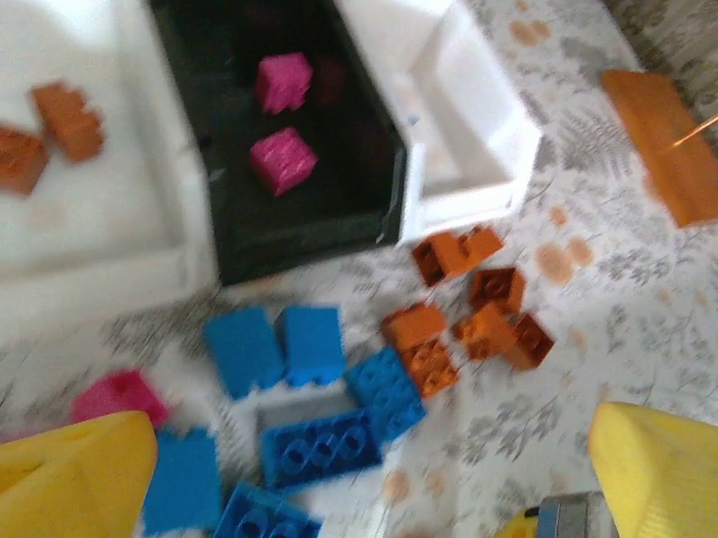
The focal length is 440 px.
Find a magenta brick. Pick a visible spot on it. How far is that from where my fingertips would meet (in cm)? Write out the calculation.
Where the fingertips would meet: at (371, 429), depth: about 9.4 cm
Magenta brick: at (285, 73), depth: about 30.7 cm
Ahead = object depth - fingertip depth = 30.7 - 9.4 = 21.3 cm
Right of the fingertips: about -5.6 cm
Down from the fingertips: about -17.3 cm
Distance = sqrt(ahead^2 + right^2 + down^2) = sqrt(21.3^2 + (-5.6)^2 + (-17.3)^2) = 28.0 cm
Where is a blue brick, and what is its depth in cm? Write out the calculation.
Location: (379, 381)
Edge pixels: (366, 360), (407, 430)
Span in pixels = sqrt((407 - 366)^2 + (430 - 360)^2) = 81 px
Real span: about 4.7 cm
Depth = focal length * real span / span in pixels = 440 * 4.7 / 81 = 25.5 cm
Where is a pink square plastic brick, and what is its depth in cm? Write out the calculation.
Location: (281, 157)
Edge pixels: (266, 137), (300, 183)
Span in pixels = sqrt((300 - 266)^2 + (183 - 137)^2) = 57 px
Real span: about 3.7 cm
Depth = focal length * real span / span in pixels = 440 * 3.7 / 57 = 28.6 cm
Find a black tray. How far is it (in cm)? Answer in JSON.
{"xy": [232, 27], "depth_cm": 28.9}
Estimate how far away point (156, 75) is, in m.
0.216
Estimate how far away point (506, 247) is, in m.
0.370
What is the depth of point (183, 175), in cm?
20.1
